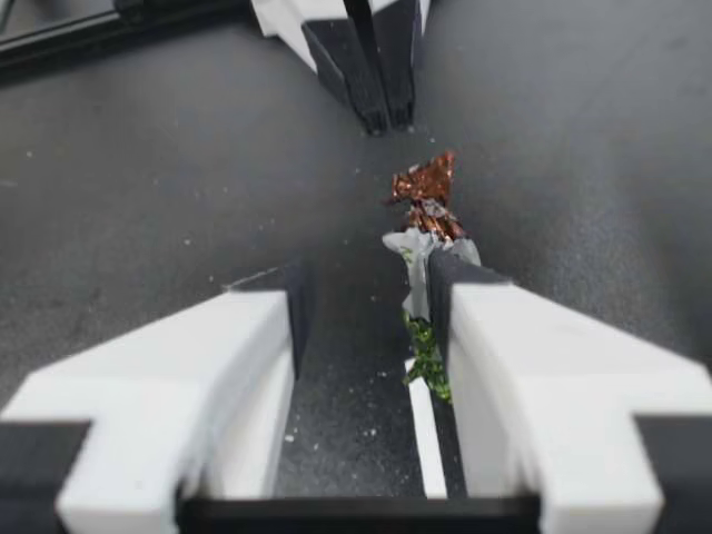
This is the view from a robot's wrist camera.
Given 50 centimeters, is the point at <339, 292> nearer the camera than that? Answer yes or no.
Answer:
yes
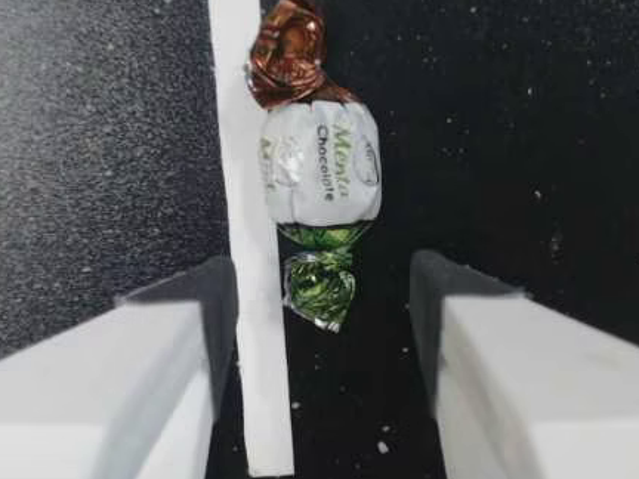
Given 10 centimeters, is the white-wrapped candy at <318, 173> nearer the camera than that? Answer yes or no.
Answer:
no
